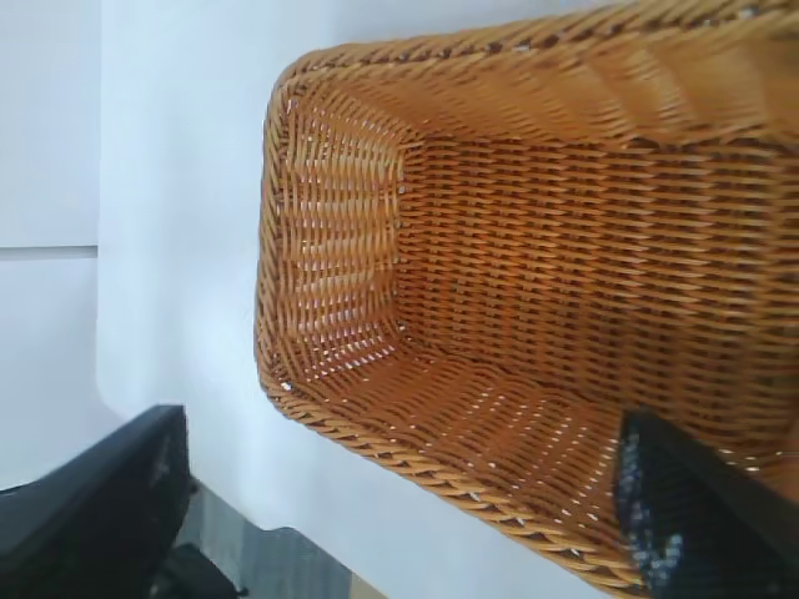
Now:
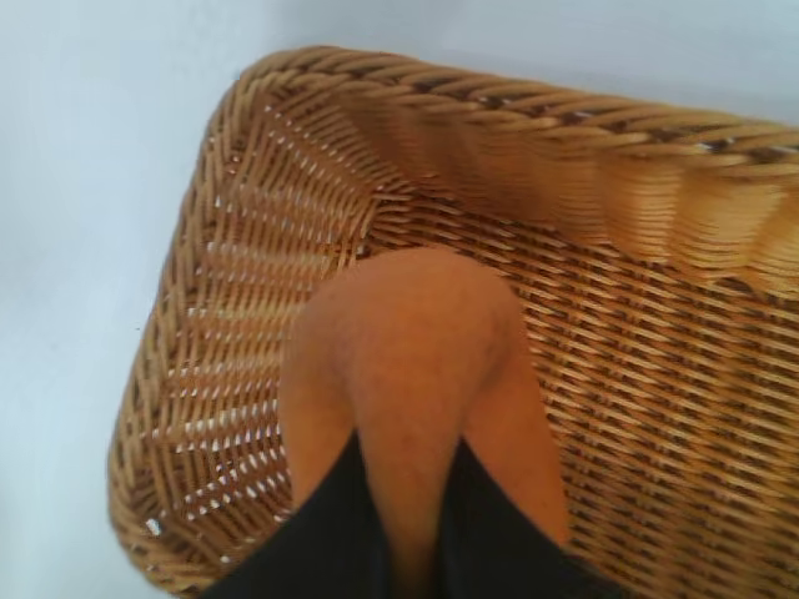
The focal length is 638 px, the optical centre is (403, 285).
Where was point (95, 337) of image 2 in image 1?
hidden
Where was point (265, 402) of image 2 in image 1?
[353, 308]
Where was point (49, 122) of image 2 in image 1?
[215, 158]
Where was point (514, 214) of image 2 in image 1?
[488, 131]
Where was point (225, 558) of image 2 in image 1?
[327, 400]
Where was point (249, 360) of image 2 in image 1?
[333, 280]
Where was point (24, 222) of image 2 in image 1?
[215, 231]
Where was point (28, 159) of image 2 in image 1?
[209, 187]
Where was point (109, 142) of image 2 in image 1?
[250, 161]
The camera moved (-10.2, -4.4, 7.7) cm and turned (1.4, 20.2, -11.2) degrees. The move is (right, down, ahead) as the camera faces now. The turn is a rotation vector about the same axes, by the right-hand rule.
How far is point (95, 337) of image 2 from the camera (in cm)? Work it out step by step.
In image 1: hidden, so can't triangulate
Depth ≈ 34.6 cm
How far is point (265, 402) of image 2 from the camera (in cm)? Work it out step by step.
In image 1: (353, 308)
Lens distortion: small
Without the rotation = (353, 308) rotated by (-1.4, -20.2, 11.2) degrees = (105, 292)
Shift in x = 105 − 265 = -160 px
Pixels from centre = 105 − 403 = -298 px
Depth = (focal length × move right − pixels from centre × move ahead) ÷ shift = (638 × (-10.2) − (-298) × 7.7) ÷ (-160) = (-6507.6 − (-2294.6)) ÷ (-160) = -4213 ÷ (-160) = 26.3 cm
